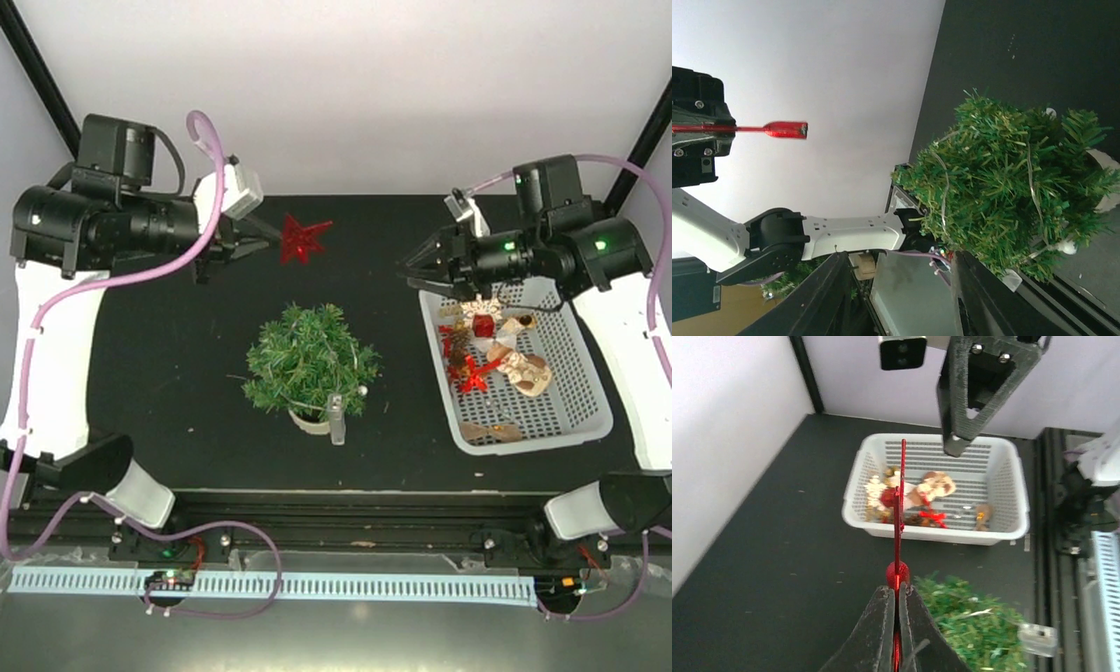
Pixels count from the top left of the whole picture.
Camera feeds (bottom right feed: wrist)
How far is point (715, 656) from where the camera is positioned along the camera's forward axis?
49.9 cm

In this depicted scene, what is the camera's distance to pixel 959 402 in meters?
0.20

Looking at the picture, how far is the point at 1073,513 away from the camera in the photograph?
1.846 feet

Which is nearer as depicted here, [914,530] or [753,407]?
[914,530]

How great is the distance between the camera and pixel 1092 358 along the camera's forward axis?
63.2 centimetres

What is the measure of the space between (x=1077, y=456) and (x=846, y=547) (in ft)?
2.09

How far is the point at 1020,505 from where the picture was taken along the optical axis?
522 mm

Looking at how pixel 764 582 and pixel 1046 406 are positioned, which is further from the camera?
pixel 1046 406

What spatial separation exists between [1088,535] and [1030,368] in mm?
511

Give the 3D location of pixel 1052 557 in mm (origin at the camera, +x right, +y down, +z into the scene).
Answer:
(320, 107, 562)

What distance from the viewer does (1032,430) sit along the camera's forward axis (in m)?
0.81

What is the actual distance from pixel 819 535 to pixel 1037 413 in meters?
0.68

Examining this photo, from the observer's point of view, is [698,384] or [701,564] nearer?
[698,384]

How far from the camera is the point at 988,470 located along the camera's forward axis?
67.2 centimetres

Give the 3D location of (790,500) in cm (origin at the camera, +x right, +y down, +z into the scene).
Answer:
(-27.2, -1.1, 70.0)

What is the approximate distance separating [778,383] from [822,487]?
0.32 m

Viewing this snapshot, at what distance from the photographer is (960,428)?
0.21m

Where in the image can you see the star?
[902,497]
